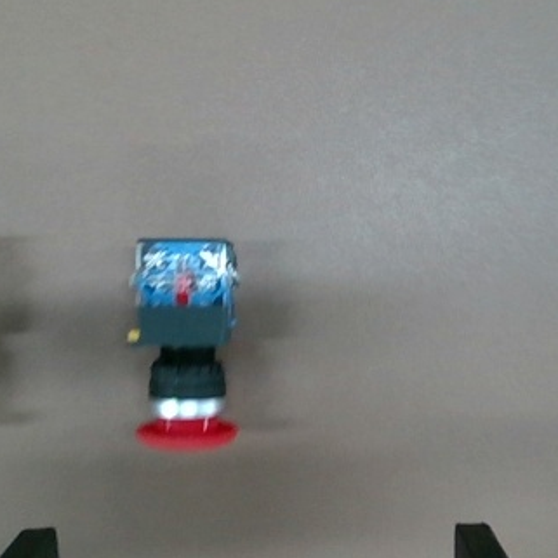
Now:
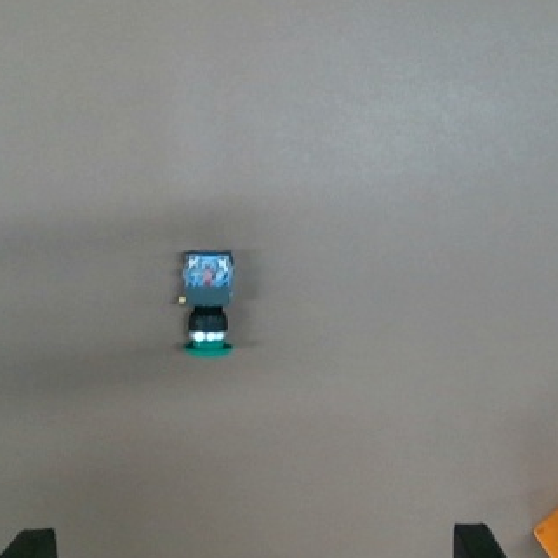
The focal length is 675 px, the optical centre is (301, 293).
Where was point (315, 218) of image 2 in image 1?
[131, 178]
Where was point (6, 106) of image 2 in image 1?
out of view
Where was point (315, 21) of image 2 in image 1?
out of view
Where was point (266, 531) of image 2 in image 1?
out of view
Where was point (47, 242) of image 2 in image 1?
out of view
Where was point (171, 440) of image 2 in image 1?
out of view
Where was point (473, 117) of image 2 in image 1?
out of view
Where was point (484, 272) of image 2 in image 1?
[457, 285]
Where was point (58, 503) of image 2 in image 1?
out of view
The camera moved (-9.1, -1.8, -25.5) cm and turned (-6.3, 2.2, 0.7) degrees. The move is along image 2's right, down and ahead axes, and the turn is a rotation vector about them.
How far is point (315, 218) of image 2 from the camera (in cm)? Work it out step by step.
In image 1: (131, 178)
Lens distortion: small
With the camera's turn undone = (131, 178) rotated by (6.3, -2.2, -0.7) degrees = (97, 101)
Disparity in x = 97 - 315 = -218 px
Pixels from centre = 97 - 301 = -204 px
Depth = (focal length * move right - pixels from centre * move ahead) / disparity = (675 * (-9.1) - (-204) * (-25.5)) / (-218) = (-6142.5 - 5202) / (-218) = -11344.5 / (-218) = 52.0 cm
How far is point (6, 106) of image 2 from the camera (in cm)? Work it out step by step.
In image 1: out of view, so can't triangulate
Depth by eye ~ 49.7 cm
